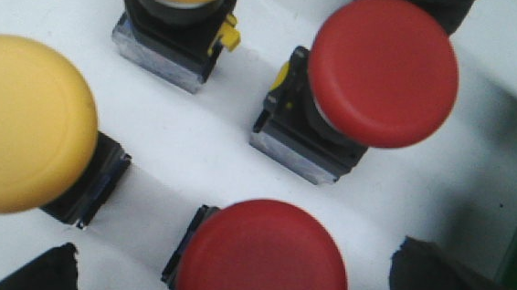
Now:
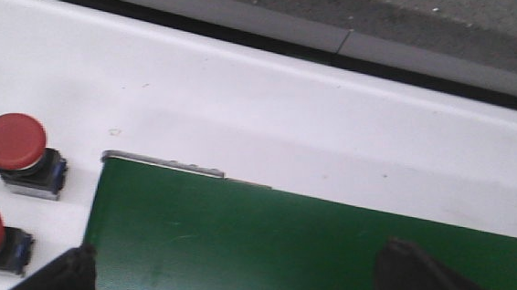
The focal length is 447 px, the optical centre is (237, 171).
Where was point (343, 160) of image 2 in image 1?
out of view
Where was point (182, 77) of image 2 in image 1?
out of view
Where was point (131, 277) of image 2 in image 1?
out of view
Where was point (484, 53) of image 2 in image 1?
out of view
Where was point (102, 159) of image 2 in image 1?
out of view
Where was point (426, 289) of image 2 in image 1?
on the gripper
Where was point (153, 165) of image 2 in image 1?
out of view
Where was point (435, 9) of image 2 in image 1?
out of view
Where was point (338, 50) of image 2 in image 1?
out of view
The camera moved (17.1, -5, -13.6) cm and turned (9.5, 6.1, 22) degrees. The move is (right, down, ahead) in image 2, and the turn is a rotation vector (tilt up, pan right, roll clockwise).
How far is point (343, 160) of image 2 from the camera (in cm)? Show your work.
Same point in image 1: out of view, so can't triangulate
Depth by eye ≈ 38.8 cm
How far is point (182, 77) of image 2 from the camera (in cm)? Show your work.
Same point in image 1: out of view, so can't triangulate
Depth by eye ≈ 39.4 cm
